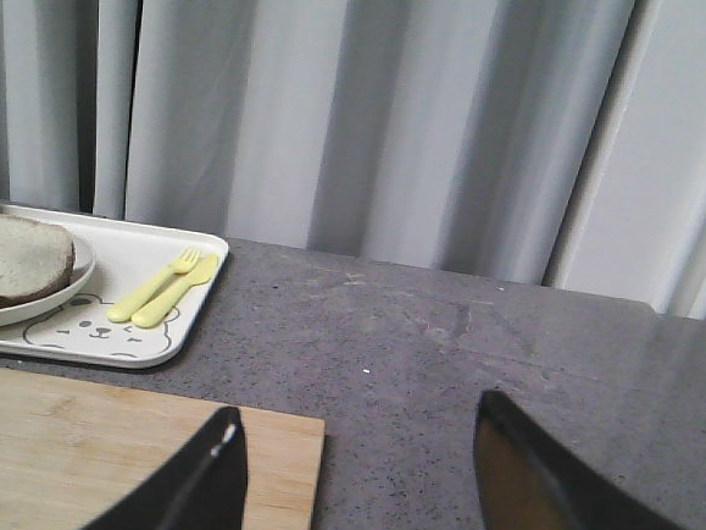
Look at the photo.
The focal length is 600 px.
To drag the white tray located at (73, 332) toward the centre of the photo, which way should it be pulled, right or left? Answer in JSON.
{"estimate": "right"}
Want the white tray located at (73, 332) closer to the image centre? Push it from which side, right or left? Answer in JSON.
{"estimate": "left"}
